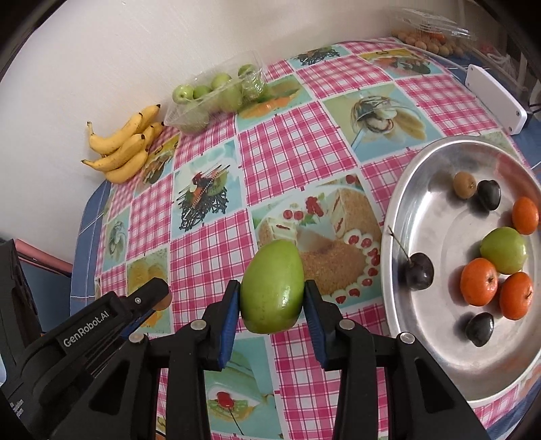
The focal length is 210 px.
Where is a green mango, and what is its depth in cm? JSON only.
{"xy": [272, 287], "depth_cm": 10.4}
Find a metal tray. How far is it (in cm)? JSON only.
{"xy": [399, 217], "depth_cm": 12.9}
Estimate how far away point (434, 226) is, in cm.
13.7
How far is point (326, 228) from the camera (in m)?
0.18
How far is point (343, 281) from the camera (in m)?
0.16
